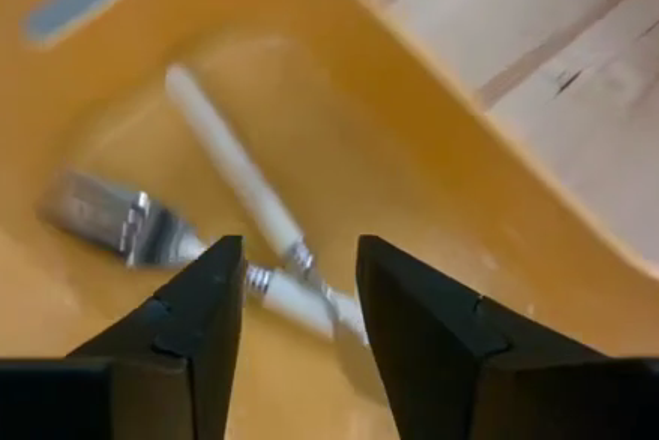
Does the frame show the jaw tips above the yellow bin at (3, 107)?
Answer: no
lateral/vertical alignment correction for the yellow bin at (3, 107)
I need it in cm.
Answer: 9.1 to the left, 2.3 up
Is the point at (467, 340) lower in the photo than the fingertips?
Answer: yes
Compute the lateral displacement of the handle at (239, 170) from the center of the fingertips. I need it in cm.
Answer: 1.9 to the left
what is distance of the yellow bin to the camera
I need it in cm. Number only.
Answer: 15.1
